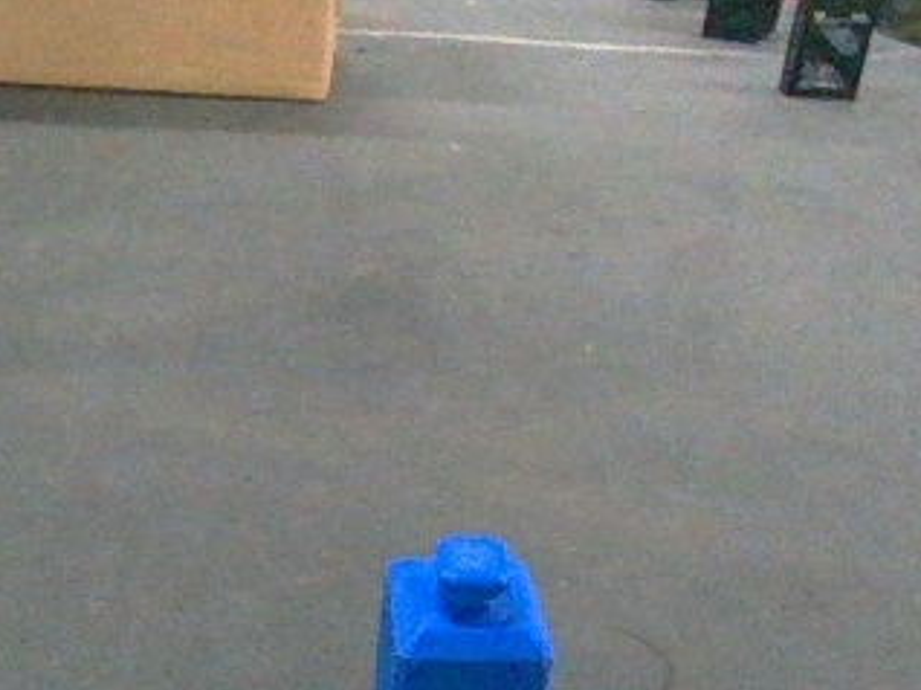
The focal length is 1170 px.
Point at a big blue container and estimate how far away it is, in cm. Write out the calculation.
Position in the image: (464, 647)
Opposite edges: (378, 672), (546, 683)
Span in the image = sqrt((546 - 378)^2 + (683 - 672)^2) = 168 px
Real span ≈ 4.9 cm
Depth = focal length * real span / span in the image = 1170 * 4.9 / 168 = 34.1 cm
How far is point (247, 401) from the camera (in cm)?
60.3
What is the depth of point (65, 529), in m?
0.50
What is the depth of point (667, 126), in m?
1.12
